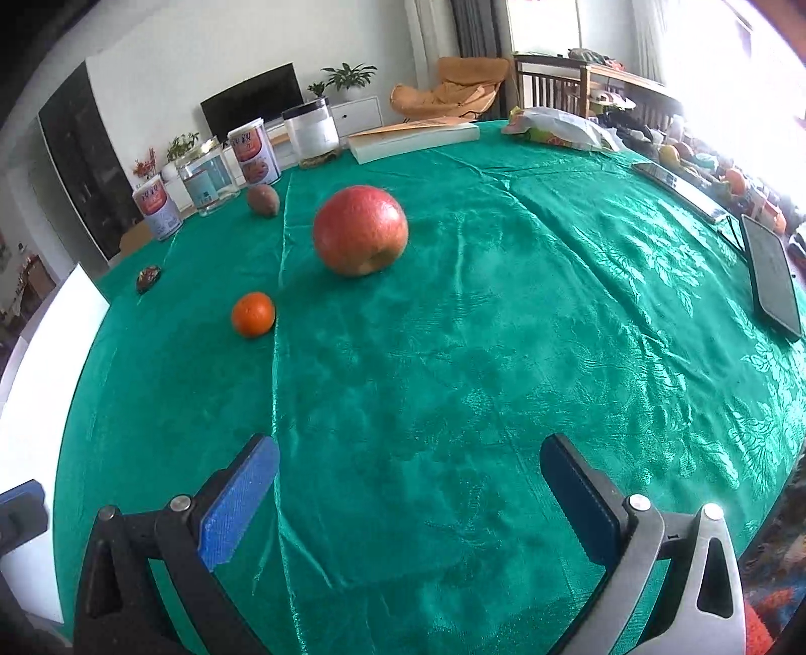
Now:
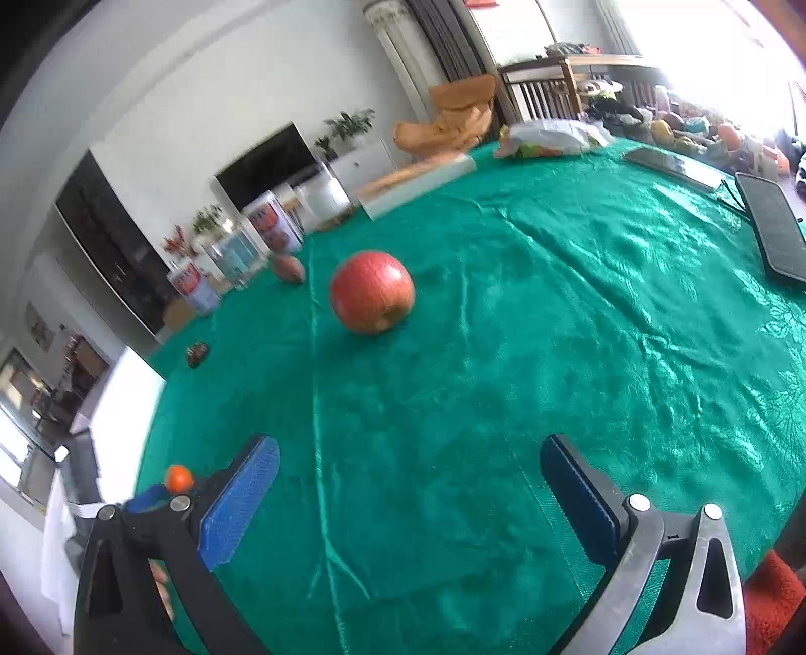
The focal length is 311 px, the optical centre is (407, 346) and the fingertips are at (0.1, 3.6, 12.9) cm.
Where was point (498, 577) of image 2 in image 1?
[485, 570]
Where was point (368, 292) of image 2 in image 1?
[362, 227]
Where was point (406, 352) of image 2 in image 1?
[391, 301]
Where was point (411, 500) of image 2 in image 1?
[386, 471]
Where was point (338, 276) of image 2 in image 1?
[325, 208]
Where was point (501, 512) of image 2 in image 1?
[491, 496]
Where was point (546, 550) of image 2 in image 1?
[540, 543]
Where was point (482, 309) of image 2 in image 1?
[479, 271]
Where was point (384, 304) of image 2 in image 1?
[376, 243]
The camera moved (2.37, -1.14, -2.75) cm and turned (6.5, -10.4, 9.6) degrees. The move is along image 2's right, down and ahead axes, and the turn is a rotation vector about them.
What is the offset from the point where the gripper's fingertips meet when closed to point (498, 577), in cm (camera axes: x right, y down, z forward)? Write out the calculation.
Match in image 1: (485, 570)
Lens distortion: noticeable, but triangulation still works here
With the camera's turn undone = (485, 570) rotated by (-6.5, 10.4, -9.6) degrees = (608, 626)
Disparity in x = 608 - 498 = 110 px
Pixels from centre = 608 - 407 = 201 px
Depth = (focal length · move right - pixels from centre · move ahead) / disparity = (311 · 2.37 - 201 · (-2.75)) / 110 = (737.07 - (-552.75)) / 110 = 1289.82 / 110 = 11.7 cm
Right of the camera ≈ 4.5 cm
Down from the camera ≈ 11.4 cm
Offset = (right, down, depth) - fingertips = (4.5, 11.4, 11.7) - (0.1, 3.6, 12.9) = (4.4, 7.8, -1.2) cm
Between the fingers? no
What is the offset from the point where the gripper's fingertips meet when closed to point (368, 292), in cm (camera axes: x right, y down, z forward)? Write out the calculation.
Match in image 1: (362, 227)
Lens distortion: too large to triangulate
Depth ≈ 22.7 cm
Right of the camera = (x - centre x) · depth / focal length = (368 - 407) · 22.7 / 311 = -2.8 cm
Down from the camera = (y - centre y) · depth / focal length = (292 - 346) · 22.7 / 311 = -3.9 cm
Offset = (right, down, depth) - fingertips = (-2.8, -3.9, 22.7) - (0.1, 3.6, 12.9) = (-2.9, -7.5, 9.8) cm
Between the fingers? no
